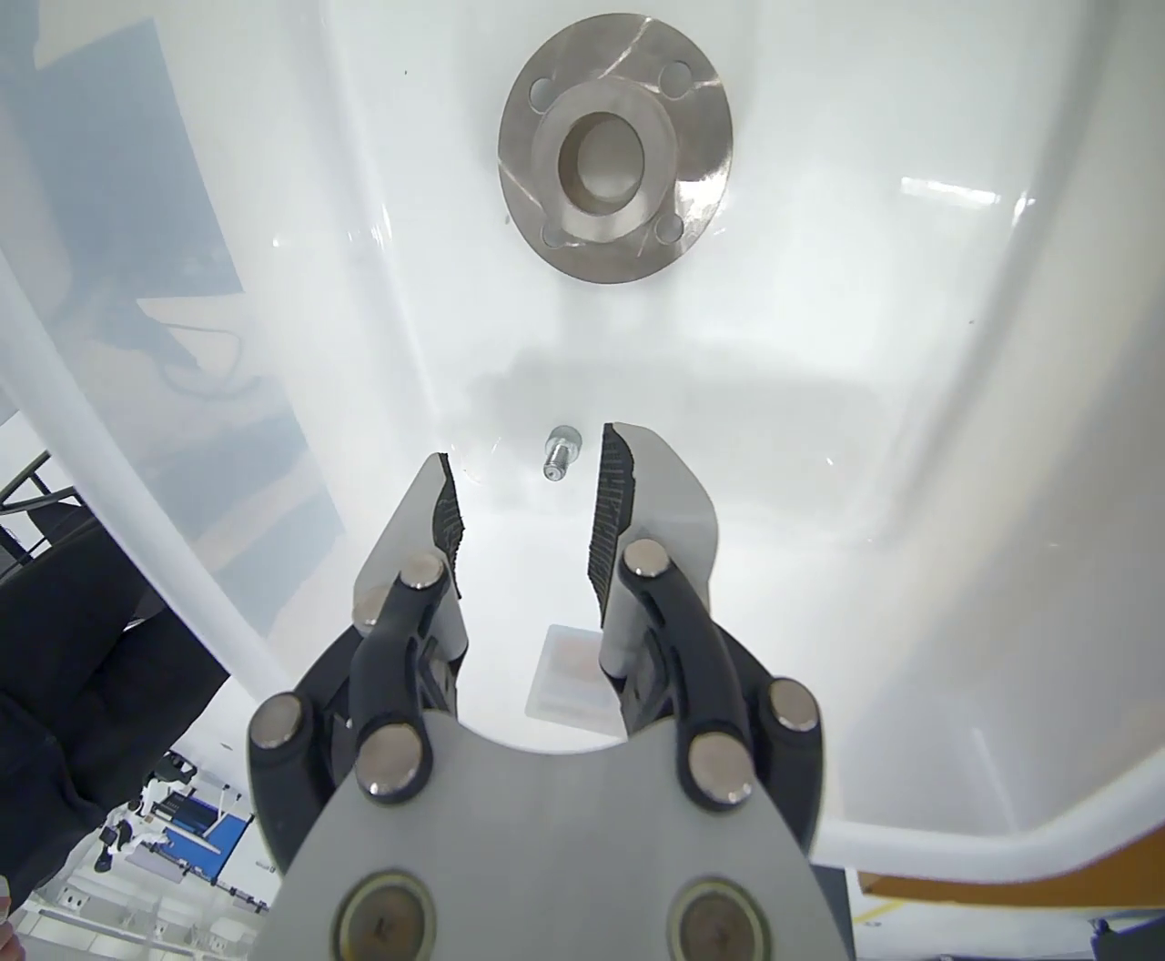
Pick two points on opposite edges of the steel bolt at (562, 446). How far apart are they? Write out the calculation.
Real span ≈ 2.2 cm
Endpoints: (551, 481), (570, 425)
Span in the image = √((570 - 551)² + (481 - 425)²) = 59 px
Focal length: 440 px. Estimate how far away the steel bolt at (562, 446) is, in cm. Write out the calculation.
Distance from the camera = focal length · real span / span in the image = 440 · 2.2 / 59 = 16.4 cm
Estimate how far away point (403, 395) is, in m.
0.168
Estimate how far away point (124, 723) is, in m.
0.626
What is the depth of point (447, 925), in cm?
4.4
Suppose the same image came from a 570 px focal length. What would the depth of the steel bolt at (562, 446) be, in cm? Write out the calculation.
Distance from the camera = focal length · real span / span in the image = 570 · 2.2 / 59 = 21.3 cm
